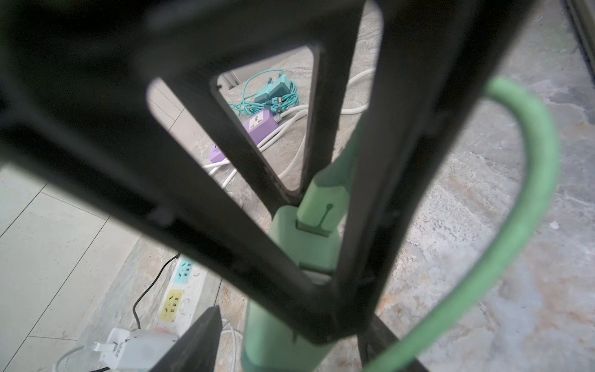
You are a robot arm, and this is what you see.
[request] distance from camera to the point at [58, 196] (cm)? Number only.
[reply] 44.7
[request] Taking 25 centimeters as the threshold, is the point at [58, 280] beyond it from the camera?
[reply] yes
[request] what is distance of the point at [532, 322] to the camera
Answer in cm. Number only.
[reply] 12.3
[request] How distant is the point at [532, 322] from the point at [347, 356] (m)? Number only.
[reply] 0.117
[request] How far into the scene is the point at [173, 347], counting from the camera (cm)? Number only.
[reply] 6.7
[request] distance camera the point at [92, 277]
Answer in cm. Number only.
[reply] 48.3
